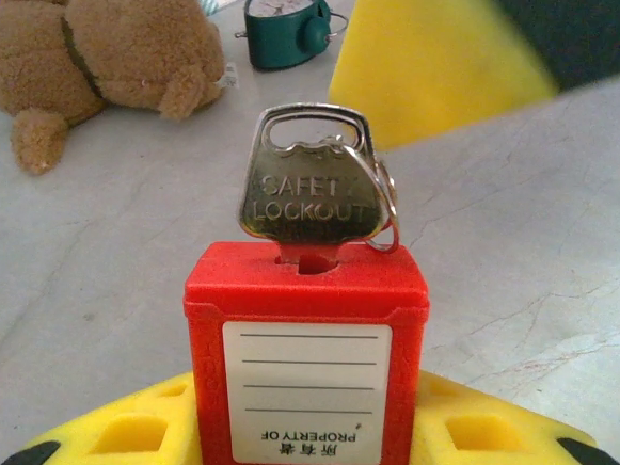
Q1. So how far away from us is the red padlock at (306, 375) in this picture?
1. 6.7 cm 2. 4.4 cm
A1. 1

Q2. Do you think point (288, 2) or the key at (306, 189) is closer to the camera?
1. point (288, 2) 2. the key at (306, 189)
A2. 2

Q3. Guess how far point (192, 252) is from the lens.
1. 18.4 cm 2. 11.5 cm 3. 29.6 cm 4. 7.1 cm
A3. 3

